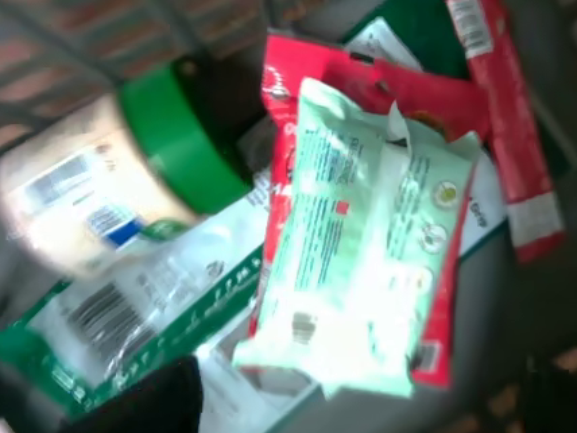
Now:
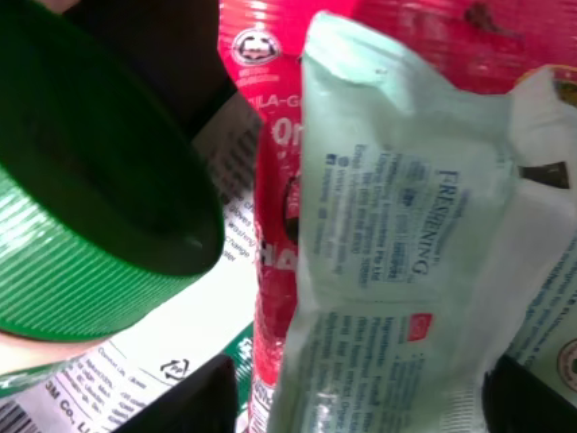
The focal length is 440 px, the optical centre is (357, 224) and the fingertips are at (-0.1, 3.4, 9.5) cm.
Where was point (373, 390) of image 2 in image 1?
[319, 231]
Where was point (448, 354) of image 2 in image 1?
[356, 219]
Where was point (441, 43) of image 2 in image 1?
[363, 96]
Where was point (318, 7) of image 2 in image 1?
[307, 77]
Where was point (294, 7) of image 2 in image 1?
[295, 77]
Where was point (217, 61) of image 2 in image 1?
[260, 99]
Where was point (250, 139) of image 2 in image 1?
[268, 140]
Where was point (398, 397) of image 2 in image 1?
[330, 237]
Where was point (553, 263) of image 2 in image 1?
[401, 179]
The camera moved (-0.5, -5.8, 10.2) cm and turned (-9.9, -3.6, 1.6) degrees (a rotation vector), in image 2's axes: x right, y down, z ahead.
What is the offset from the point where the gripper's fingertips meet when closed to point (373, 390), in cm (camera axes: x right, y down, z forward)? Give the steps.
Match in image 1: (319, 231)
Lens distortion: small
Without the rotation = (319, 231) rotated by (9.9, 3.6, -1.6) degrees = (346, 155)
Shift in y = 155 - 390 = -235 px
Pixels from centre = 155 - 224 = -69 px
Depth = (focal length * move down - pixels from centre * move ahead) / shift = (440 * (-5.8) - (-69) * 10.2) / (-235) = (-2552 - (-703.8)) / (-235) = -1848.2 / (-235) = 7.9 cm
Right of the camera = (x - centre x) * depth / focal length = (373 - 357) * 7.9 / 440 = 0.3 cm
Down from the camera = (y - centre y) * depth / focal length = (390 - 224) * 7.9 / 440 = 3.0 cm
Offset = (right, down, depth) - fingertips = (0.3, 3.0, 7.9) - (-0.1, 3.4, 9.5) = (0.4, -0.4, -1.6) cm
Between the fingers? maybe
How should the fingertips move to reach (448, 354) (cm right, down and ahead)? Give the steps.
Match in image 1: (356, 219)
Lens distortion: small
Without the rotation = (356, 219) rotated by (9.9, 3.6, -1.6) degrees = (383, 142)
Shift in y = 142 - 354 = -212 px
Pixels from centre = 142 - 224 = -82 px
Depth = (focal length * move down - pixels from centre * move ahead) / shift = (440 * (-5.8) - (-82) * 10.2) / (-212) = (-2552 - (-836.4)) / (-212) = -1715.6 / (-212) = 8.1 cm
Right of the camera = (x - centre x) * depth / focal length = (448 - 357) * 8.1 / 440 = 1.7 cm
Down from the camera = (y - centre y) * depth / focal length = (354 - 224) * 8.1 / 440 = 2.4 cm
Offset = (right, down, depth) - fingertips = (1.7, 2.4, 8.1) - (-0.1, 3.4, 9.5) = (1.8, -1.0, -1.4) cm
Between the fingers? maybe
